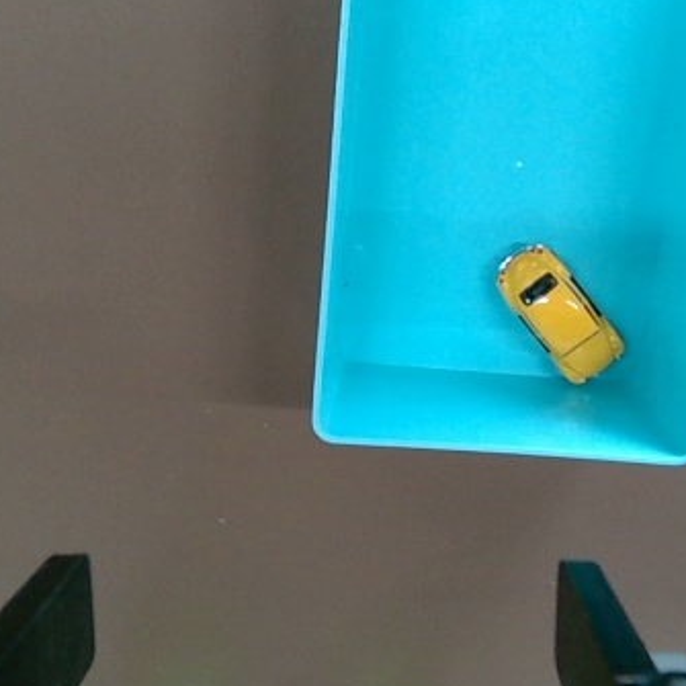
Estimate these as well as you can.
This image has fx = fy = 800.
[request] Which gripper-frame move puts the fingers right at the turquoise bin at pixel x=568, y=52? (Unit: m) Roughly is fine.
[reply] right by 0.13, then up by 0.17, then forward by 0.37
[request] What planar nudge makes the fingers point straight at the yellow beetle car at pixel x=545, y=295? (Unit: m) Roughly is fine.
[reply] right by 0.12, then up by 0.01
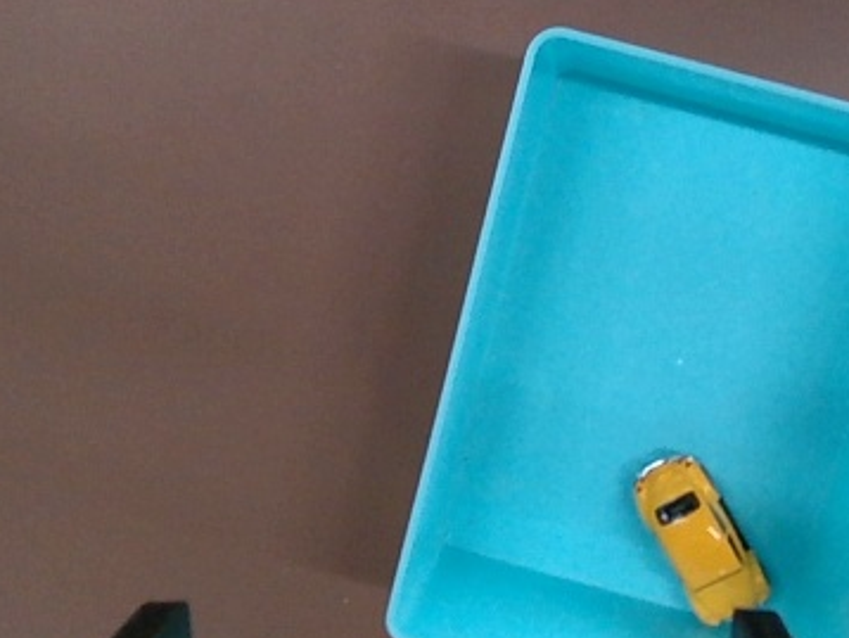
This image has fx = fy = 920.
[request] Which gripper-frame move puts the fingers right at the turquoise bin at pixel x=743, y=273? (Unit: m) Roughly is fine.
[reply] right by 0.14, then up by 0.03, then forward by 0.37
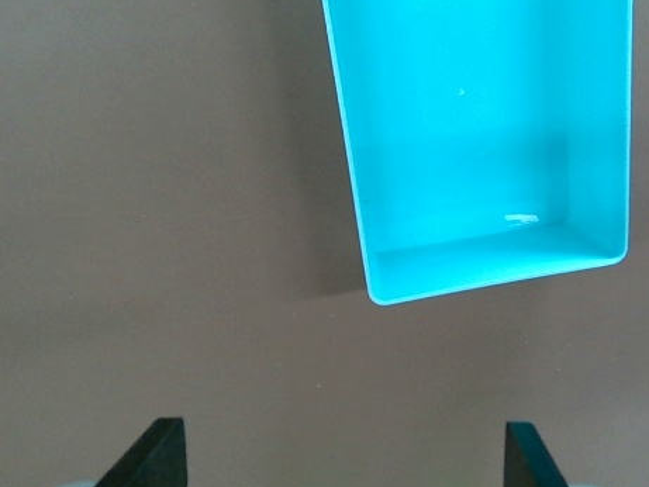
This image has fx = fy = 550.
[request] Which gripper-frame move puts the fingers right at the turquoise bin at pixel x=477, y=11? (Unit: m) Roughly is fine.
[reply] right by 0.10, then up by 0.23, then forward by 0.37
